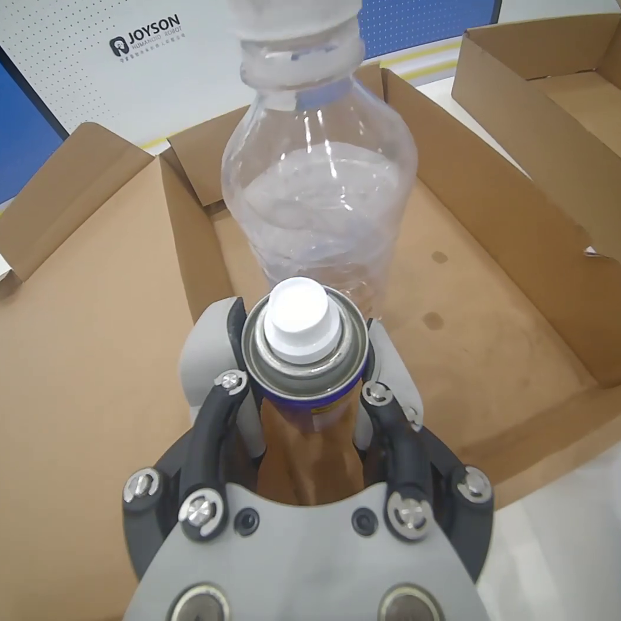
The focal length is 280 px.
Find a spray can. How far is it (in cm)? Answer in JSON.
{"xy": [301, 353], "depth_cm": 9.4}
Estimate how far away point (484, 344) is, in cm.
19.0
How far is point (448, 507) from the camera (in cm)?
6.7
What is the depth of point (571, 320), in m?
0.173
